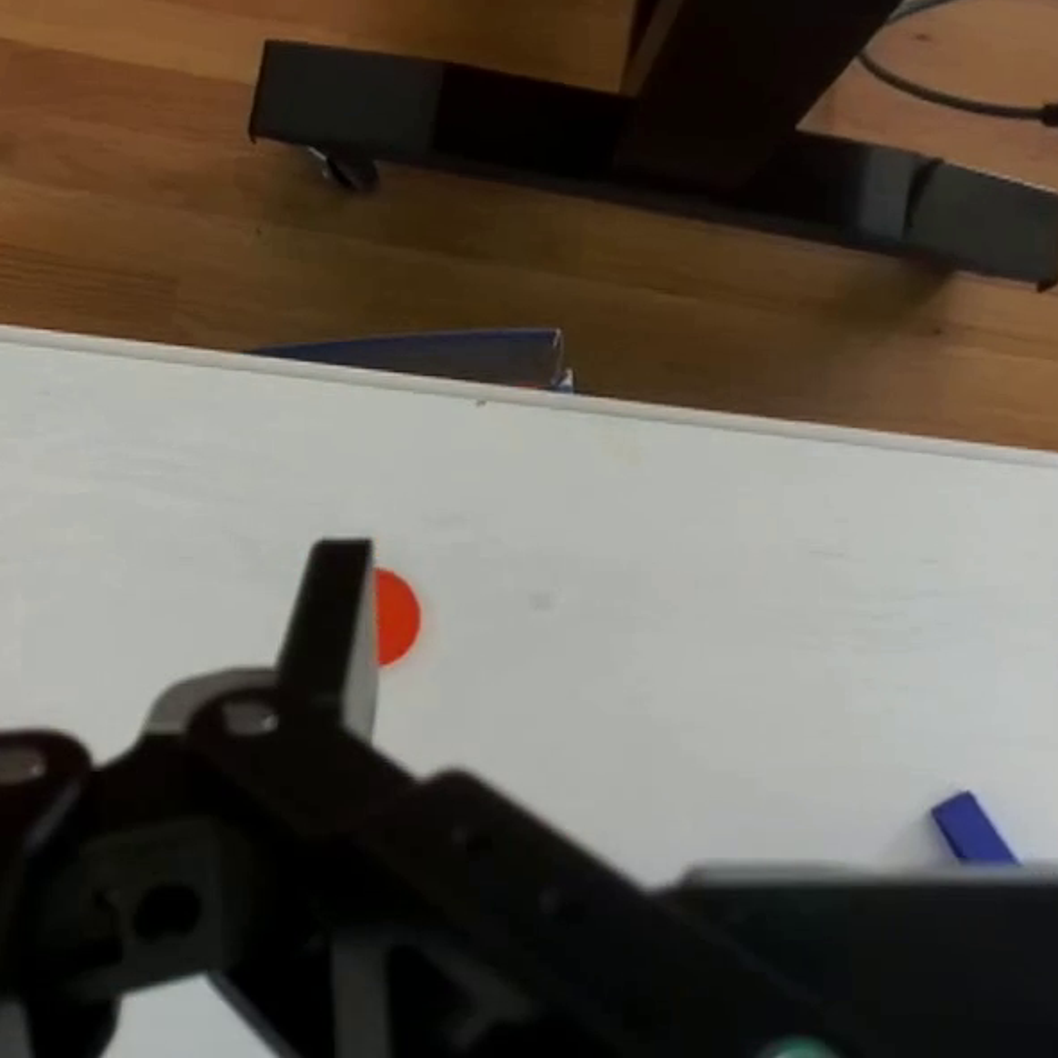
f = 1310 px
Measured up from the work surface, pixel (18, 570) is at 0 mm.
